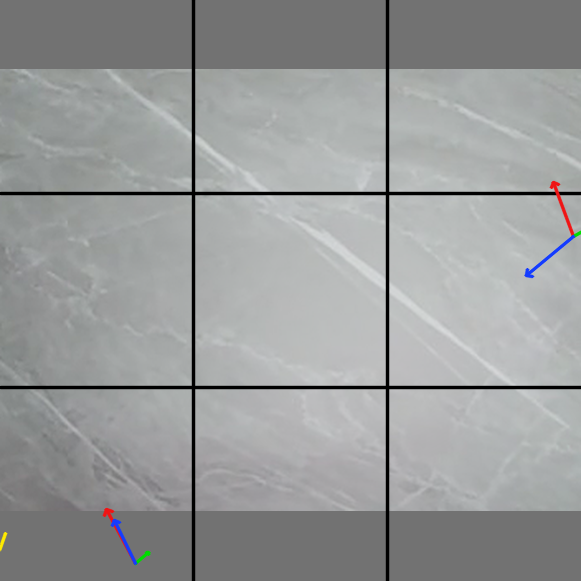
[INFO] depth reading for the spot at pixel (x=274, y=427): 21.2 cm.
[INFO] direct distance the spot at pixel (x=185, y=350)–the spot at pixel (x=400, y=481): 8.4 cm.
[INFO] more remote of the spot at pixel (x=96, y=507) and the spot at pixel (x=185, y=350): The spot at pixel (x=185, y=350).
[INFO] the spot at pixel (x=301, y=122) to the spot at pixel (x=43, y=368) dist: 16.6 cm.
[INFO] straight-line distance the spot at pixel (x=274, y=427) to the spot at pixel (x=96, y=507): 6.0 cm.
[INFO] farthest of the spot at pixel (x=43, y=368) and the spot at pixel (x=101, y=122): The spot at pixel (x=101, y=122).
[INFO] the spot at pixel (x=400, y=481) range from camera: 20.0 cm.
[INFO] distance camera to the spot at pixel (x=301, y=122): 31.8 cm.
